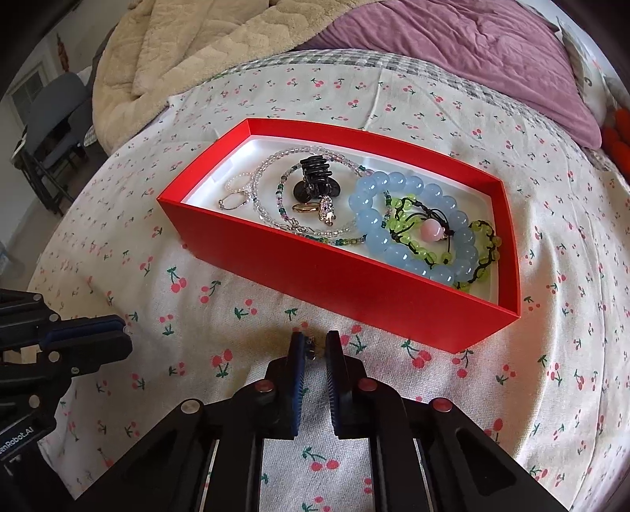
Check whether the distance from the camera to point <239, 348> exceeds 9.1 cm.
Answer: Yes.
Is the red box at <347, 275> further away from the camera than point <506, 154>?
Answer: No.
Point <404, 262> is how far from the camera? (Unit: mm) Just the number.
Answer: 99
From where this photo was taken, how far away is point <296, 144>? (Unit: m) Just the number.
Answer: 0.144
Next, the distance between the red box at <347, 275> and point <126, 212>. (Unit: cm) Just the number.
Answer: 23.8
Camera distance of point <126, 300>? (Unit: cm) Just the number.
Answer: 13.5
